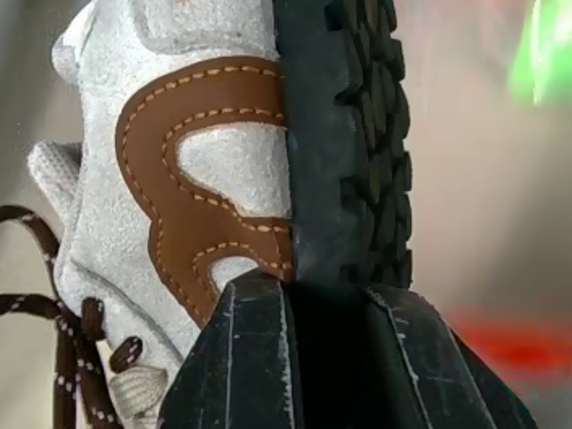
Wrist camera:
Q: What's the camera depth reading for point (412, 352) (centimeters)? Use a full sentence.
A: The depth of point (412, 352) is 7.6 cm.
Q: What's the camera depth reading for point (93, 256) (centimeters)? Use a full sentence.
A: The depth of point (93, 256) is 12.5 cm.
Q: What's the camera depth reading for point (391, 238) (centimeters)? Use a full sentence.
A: The depth of point (391, 238) is 11.2 cm.
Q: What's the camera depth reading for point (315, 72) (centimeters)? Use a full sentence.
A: The depth of point (315, 72) is 10.5 cm.
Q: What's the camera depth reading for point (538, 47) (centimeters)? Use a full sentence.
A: The depth of point (538, 47) is 29.9 cm.
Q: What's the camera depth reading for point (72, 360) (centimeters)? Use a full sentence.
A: The depth of point (72, 360) is 13.5 cm.
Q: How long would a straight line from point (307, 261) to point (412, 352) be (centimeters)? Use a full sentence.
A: The segment joining point (307, 261) and point (412, 352) has a length of 2.8 cm.
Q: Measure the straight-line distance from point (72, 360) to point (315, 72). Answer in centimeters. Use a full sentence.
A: The segment joining point (72, 360) and point (315, 72) has a length of 8.0 cm.
